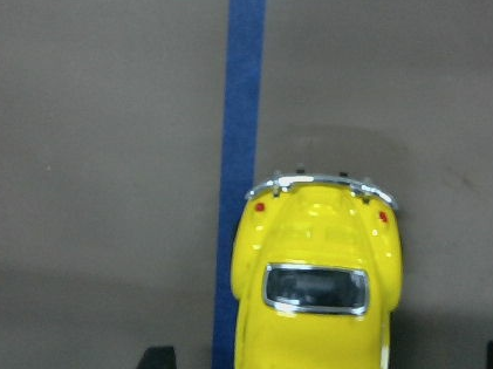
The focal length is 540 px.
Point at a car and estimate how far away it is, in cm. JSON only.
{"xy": [317, 257], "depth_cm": 13.5}
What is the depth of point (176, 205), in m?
0.17
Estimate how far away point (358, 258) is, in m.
0.14
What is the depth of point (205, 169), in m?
0.17
